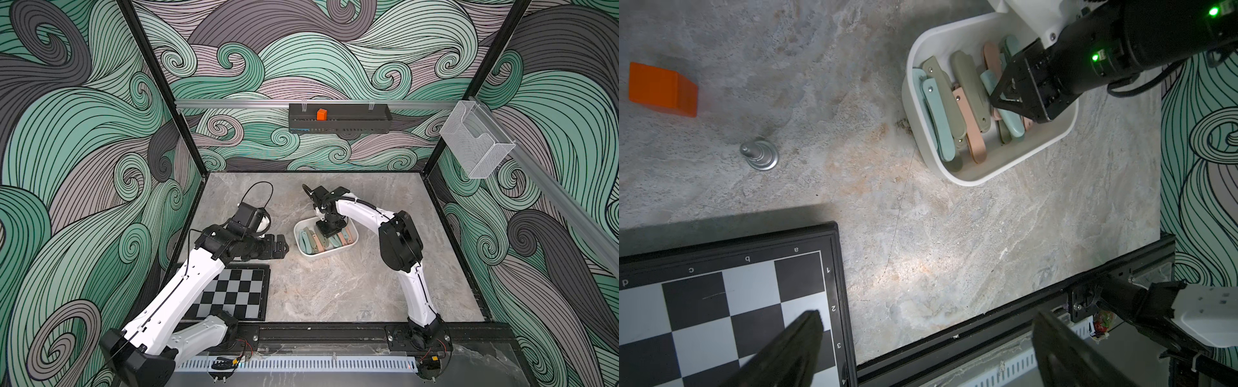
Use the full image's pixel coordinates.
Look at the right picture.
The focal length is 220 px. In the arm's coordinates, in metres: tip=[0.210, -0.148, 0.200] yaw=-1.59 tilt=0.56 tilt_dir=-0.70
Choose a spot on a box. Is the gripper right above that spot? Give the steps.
Box: pixel (987, 174)
Going straight down, the gripper lands at: (868, 233)
Offset right in the picture ≈ 0.130 m
Offset up in the picture ≈ 0.069 m
Picture right, in the arm's axes = (cos(yaw), sin(yaw)) = (cos(-1.59), sin(-1.59)) = (-0.019, -1.000)
Picture up, in the arm's axes = (-sin(yaw), cos(yaw)) = (1.000, -0.019)
Move = offset right × picture right + offset up × picture up = 0.130 × (-0.019, -1.000) + 0.069 × (1.000, -0.019) = (0.067, -0.131) m
New position = tip + move = (0.210, -0.148) + (0.067, -0.131) = (0.277, -0.279) m
Distance to move = √(0.067² + (-0.131)²) = 0.147 m
Lined up (within 0.02 m)? 0.147 ≥ 0.02, so no
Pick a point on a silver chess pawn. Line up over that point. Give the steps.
Silver chess pawn: pixel (759, 157)
Going straight down, the gripper lands at: (868, 233)
Offset right in the picture ≈ -0.102 m
Offset up in the picture ≈ 0.080 m
Picture right, in the arm's axes = (cos(yaw), sin(yaw)) = (cos(-1.59), sin(-1.59)) = (-0.019, -1.000)
Picture up, in the arm's axes = (-sin(yaw), cos(yaw)) = (1.000, -0.019)
Move = offset right × picture right + offset up × picture up = -0.102 × (-0.019, -1.000) + 0.080 × (1.000, -0.019) = (0.082, 0.100) m
New position = tip + move = (0.210, -0.148) + (0.082, 0.100) = (0.292, -0.048) m
Distance to move = √(0.082² + 0.100²) = 0.129 m
Lined up before moving (within 0.02 m)? 0.129 ≥ 0.02, so no
